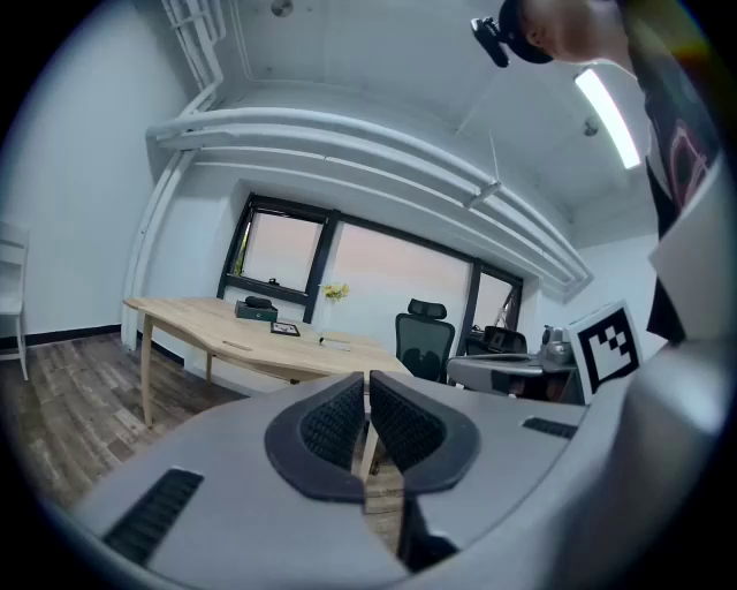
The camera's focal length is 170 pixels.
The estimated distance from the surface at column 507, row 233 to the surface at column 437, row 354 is one hundred forty-seven centimetres.
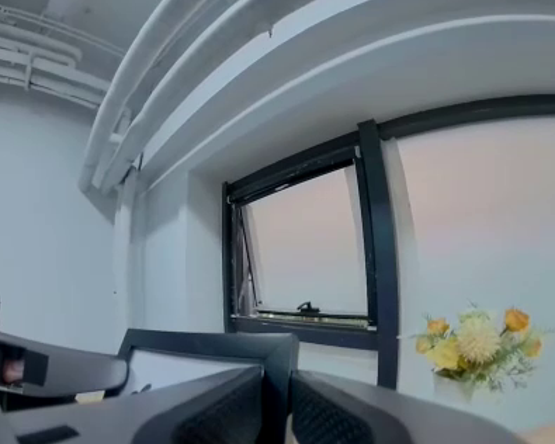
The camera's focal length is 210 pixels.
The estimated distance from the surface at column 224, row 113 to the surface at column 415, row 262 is one hundred thirteen centimetres.
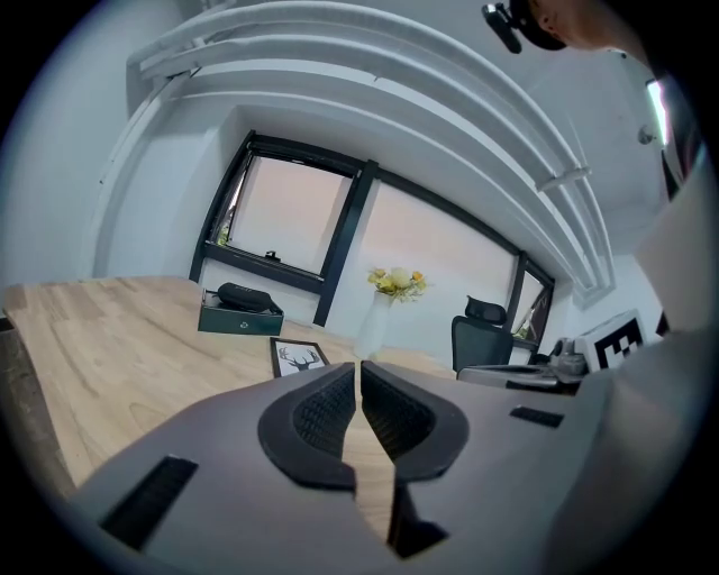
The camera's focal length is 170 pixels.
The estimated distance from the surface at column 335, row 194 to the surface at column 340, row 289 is sixty-six centimetres.
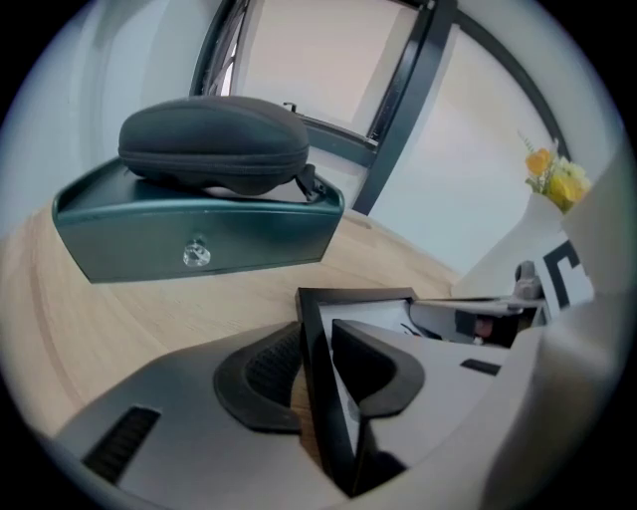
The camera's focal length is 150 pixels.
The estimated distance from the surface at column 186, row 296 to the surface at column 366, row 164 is sixty-two centimetres.
